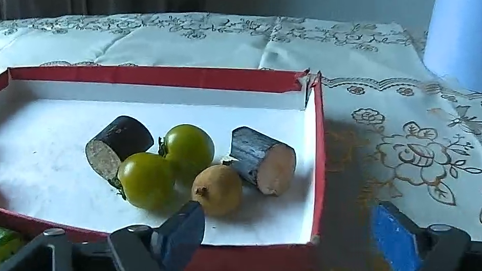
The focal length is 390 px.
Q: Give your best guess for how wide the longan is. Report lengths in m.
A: 0.028
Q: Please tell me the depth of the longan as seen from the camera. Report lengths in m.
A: 0.206
